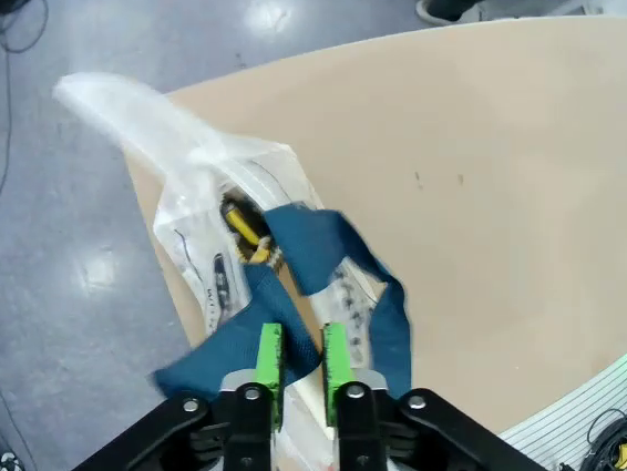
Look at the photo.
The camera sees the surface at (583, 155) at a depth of 49 cm.
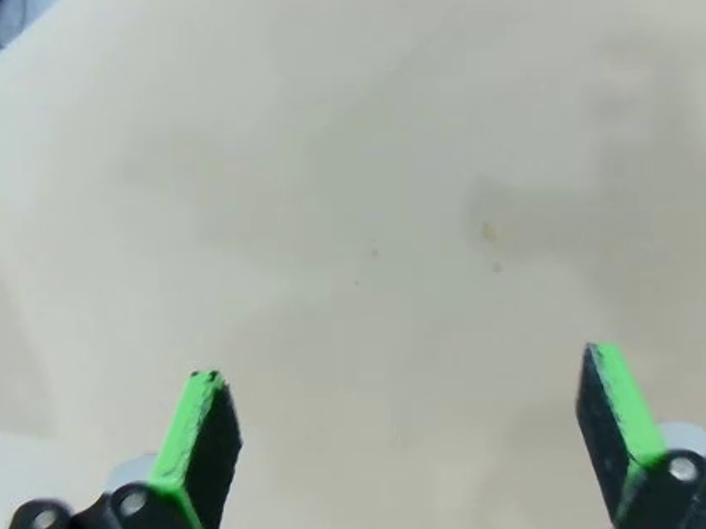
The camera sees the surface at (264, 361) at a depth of 46 cm.
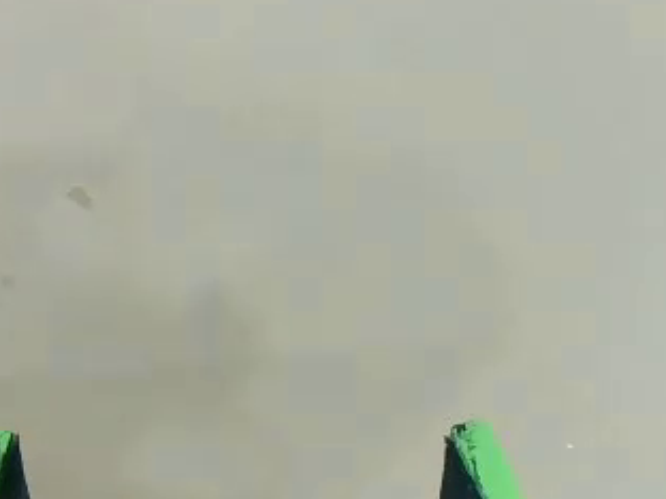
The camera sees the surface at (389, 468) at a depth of 40 cm.
